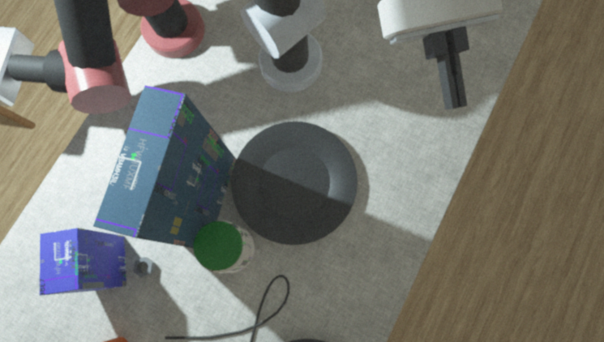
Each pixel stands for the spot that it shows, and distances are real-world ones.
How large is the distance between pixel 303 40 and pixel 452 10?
34.4 centimetres

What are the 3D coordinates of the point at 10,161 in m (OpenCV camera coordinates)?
(-1.078, -0.035, 1.553)

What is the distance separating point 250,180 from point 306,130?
5.66 inches

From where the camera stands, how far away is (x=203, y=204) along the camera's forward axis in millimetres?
687

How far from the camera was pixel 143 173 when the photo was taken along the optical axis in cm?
49.9

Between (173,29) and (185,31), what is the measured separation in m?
0.030

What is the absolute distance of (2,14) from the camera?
1704mm

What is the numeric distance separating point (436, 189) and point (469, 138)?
120 mm

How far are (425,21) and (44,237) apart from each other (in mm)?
616

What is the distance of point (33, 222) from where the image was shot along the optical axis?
81.0 centimetres

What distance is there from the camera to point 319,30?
874 mm

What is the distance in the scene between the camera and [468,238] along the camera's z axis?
140.4 centimetres

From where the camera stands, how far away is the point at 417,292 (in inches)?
54.07

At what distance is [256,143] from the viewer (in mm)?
808

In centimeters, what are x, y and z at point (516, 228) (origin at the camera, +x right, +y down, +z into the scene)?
(71.1, 19.2, 140.4)

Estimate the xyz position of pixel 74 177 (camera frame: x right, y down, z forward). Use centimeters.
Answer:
(-44.6, 1.3, 82.6)

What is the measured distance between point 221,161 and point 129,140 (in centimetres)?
23.3

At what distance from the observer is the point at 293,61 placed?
772 mm
